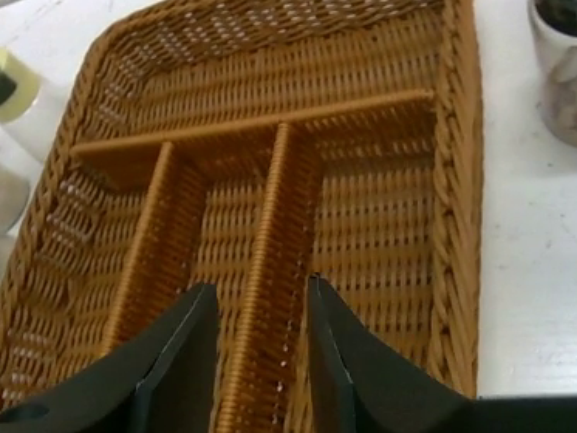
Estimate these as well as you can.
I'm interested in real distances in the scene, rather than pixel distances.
range the spot at (147,141) to the spot at (11,283) - 12.7 centimeters
range the spot at (345,288) to the spot at (370,90) - 13.6 centimeters
range the spot at (229,249) to the spot at (276,143) - 8.2 centimeters
depth reading for the spot at (345,288) - 33.6 centimeters
the spot at (147,141) z distance from camera - 38.9 centimeters
camera-to-spot at (11,283) distance - 38.7 centimeters
the spot at (370,90) camera range - 39.4 centimeters
